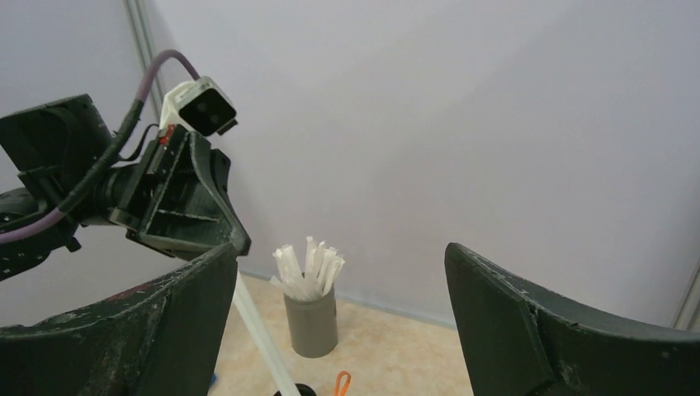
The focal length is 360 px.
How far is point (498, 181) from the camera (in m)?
0.70
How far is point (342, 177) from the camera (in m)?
0.84
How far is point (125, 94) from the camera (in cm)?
88.0
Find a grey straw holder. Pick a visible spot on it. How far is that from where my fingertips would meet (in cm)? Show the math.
Where the fingertips would meet: pixel (340, 249), depth: about 14.9 cm
Grey straw holder: pixel (309, 313), depth: about 73.0 cm
Ahead = object depth - fingertip depth = 73.0 - 14.9 = 58.1 cm
Right of the fingertips: about -7.9 cm
Down from the fingertips: about 21.2 cm
Distance = sqrt(ahead^2 + right^2 + down^2) = sqrt(58.1^2 + (-7.9)^2 + 21.2^2) = 62.3 cm
